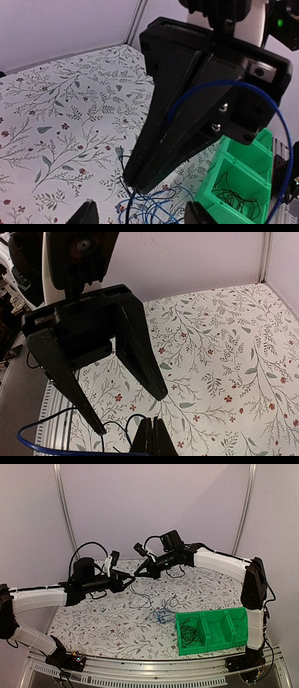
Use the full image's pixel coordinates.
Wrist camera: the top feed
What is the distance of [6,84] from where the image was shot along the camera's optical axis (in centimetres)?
41.4

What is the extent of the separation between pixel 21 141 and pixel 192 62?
1.161 feet

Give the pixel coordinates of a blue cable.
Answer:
(291, 151)

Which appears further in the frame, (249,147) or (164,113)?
(249,147)

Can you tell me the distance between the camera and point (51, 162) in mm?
329

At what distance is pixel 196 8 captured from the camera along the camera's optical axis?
0.281ft

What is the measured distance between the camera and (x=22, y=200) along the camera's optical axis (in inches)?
10.10

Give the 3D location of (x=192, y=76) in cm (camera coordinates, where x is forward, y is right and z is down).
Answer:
(10.8, 2.3, -1.9)

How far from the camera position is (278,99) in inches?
4.31

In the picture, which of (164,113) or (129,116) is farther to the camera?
(129,116)

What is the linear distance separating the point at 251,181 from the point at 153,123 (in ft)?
1.212

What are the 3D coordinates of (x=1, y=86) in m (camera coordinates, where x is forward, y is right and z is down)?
(0.402, -0.352, -0.058)

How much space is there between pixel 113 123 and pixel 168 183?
0.592 feet

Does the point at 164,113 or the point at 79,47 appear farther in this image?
the point at 79,47

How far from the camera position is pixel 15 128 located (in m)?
0.344

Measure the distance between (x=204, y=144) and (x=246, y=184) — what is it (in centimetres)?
33.1

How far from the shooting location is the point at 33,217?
0.808ft

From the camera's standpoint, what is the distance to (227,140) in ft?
1.422
